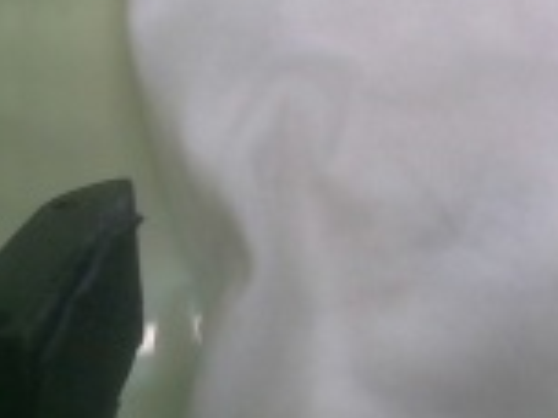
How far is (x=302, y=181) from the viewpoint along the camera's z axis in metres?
0.125

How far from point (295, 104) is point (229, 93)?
0.036 feet

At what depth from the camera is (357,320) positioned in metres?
0.121

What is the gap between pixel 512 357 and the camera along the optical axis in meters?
0.121

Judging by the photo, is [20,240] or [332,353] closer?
[20,240]

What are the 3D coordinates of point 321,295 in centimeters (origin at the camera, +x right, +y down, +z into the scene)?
(0.7, 1.3, 12.1)

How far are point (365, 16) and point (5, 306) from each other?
8.6 cm

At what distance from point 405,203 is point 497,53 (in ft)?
0.105

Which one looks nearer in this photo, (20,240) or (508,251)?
(20,240)

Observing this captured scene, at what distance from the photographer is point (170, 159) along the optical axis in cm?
13.1

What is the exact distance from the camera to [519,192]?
12.7 centimetres

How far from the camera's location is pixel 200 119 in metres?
0.127

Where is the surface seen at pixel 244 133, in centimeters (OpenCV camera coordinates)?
(-0.5, -1.2, 12.6)

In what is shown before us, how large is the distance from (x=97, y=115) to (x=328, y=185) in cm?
4.5

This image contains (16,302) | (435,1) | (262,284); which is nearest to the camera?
(16,302)

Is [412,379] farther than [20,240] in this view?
Yes

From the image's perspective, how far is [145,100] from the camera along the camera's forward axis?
135 mm

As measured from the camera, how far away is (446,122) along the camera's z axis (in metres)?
0.131

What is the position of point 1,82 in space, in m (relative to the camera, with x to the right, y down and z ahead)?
(-0.049, -0.023, 0.142)

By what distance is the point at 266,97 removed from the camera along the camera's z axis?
13.0 cm

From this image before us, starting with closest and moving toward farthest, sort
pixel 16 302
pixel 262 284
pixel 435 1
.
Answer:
pixel 16 302 < pixel 262 284 < pixel 435 1

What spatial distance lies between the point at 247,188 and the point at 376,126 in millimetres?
25

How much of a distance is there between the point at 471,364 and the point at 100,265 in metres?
0.063
